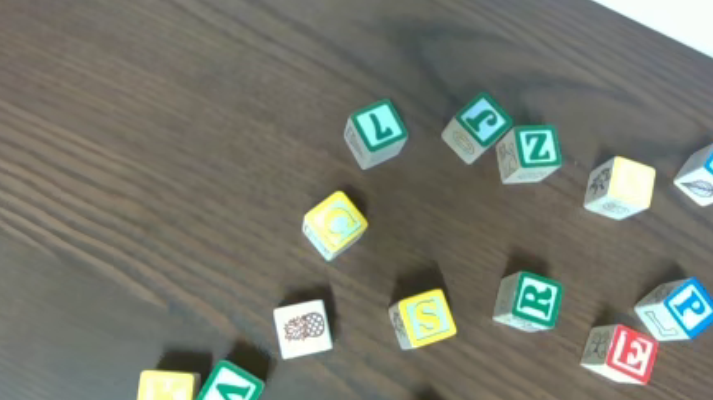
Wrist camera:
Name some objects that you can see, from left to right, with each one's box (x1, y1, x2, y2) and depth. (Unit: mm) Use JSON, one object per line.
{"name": "white cube", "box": [273, 300, 333, 359], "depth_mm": 318}
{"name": "yellow letter cube", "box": [303, 191, 367, 260], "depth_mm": 332}
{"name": "green letter cube", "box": [344, 99, 408, 170], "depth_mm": 344}
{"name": "yellow letter cube", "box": [389, 290, 456, 349], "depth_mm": 327}
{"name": "green letter cube", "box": [441, 92, 514, 165], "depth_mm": 352}
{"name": "green letter cube", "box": [492, 272, 563, 333], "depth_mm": 335}
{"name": "green letter cube", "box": [496, 125, 563, 184], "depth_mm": 352}
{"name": "red letter cube", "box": [581, 324, 659, 385], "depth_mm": 336}
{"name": "yellow letter cube", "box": [585, 156, 655, 221], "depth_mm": 354}

